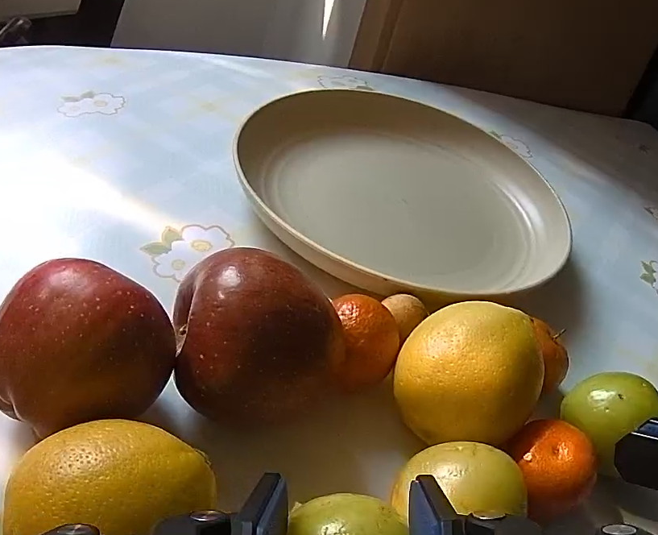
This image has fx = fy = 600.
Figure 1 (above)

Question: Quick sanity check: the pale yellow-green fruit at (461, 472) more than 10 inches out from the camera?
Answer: No

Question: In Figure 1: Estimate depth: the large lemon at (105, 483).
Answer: 6 inches

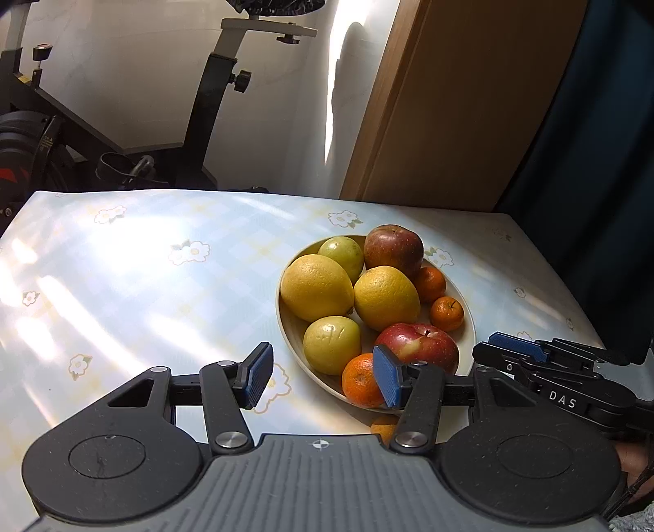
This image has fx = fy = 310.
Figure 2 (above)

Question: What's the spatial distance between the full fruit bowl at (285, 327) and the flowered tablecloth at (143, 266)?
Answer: 6 inches

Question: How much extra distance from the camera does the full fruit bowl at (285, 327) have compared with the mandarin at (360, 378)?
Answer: 2 inches

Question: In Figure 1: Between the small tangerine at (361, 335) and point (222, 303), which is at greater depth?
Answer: The small tangerine at (361, 335)

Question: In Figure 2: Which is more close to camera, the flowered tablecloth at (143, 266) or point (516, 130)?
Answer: The flowered tablecloth at (143, 266)

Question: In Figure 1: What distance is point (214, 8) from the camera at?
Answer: 41 inches

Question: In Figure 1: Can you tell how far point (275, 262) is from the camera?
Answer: 8 inches

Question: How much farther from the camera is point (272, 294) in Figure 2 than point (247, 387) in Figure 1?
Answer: 4 inches

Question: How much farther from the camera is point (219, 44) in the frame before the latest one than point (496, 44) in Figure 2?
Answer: 32 inches

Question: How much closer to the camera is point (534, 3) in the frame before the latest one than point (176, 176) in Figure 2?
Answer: 6 inches

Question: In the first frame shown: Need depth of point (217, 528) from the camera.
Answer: 4 inches

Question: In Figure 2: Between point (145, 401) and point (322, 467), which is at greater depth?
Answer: Point (145, 401)

